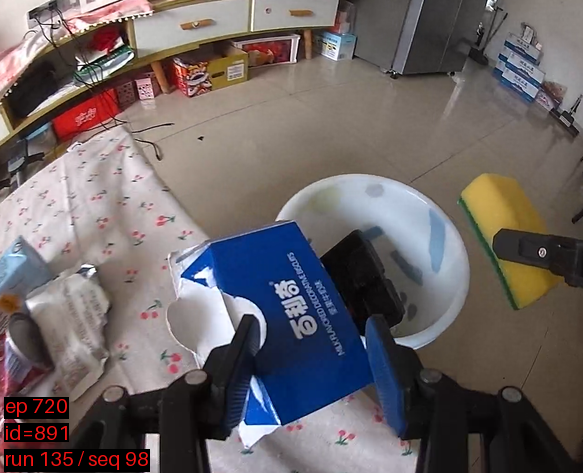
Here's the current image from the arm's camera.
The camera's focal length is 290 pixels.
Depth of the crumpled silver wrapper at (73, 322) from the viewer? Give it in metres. The camera sees the crumpled silver wrapper at (73, 322) at a depth of 0.153m.
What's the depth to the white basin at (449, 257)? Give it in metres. The camera sees the white basin at (449, 257) at a depth of 0.254m.
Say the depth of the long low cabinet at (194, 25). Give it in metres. Measured from the camera, the long low cabinet at (194, 25) is 0.811m away.
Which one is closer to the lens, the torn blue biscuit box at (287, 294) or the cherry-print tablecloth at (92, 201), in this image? Comparing the torn blue biscuit box at (287, 294) and the cherry-print tablecloth at (92, 201), the smaller distance from the camera belongs to the torn blue biscuit box.
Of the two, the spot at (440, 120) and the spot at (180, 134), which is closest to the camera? In the depth comparison of the spot at (440, 120) and the spot at (180, 134), the closer one is the spot at (180, 134).
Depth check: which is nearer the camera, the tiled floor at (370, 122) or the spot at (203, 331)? Of the tiled floor at (370, 122) and the spot at (203, 331), the camera is closer to the spot at (203, 331).
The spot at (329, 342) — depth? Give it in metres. The spot at (329, 342) lies at roughly 0.106m from the camera.
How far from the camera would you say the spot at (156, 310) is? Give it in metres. The spot at (156, 310) lies at roughly 0.187m from the camera.
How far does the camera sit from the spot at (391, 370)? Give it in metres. The distance between the camera and the spot at (391, 370) comes out to 0.075m.
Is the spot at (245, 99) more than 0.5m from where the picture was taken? yes
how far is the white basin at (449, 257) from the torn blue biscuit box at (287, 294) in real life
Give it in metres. Measured point to point, the torn blue biscuit box at (287, 294) and the white basin at (449, 257) are 0.211m apart.
